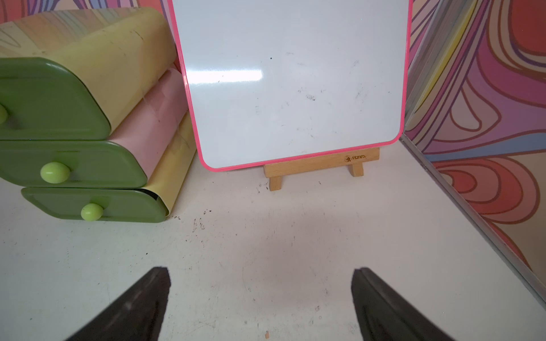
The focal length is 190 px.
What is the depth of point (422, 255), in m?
0.260
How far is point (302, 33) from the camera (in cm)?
27.5
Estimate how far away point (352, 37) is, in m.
0.286
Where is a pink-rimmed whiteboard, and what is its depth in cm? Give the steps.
Location: (293, 83)
Endpoints: (187, 95), (405, 95)
Span in pixels = 405 - 187 = 218 px
Real span ≈ 34.8 cm
Distance from the camera = focal length * real span / span in pixels = 190 * 34.8 / 218 = 30.3 cm
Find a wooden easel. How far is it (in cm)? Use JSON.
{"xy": [322, 165], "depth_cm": 31.1}
